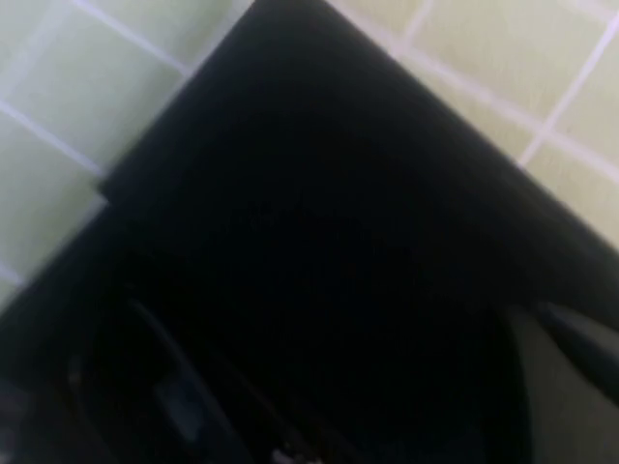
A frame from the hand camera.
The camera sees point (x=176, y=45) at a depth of 20.1cm.
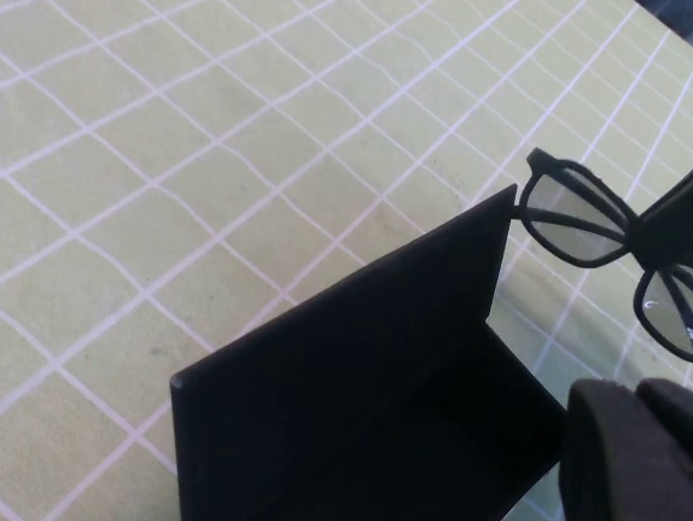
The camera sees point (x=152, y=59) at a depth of 38.6cm.
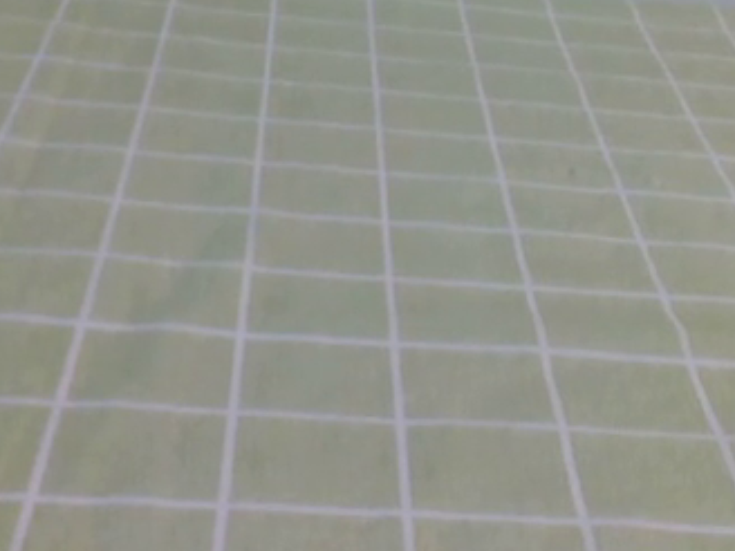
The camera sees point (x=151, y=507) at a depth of 39.2cm.
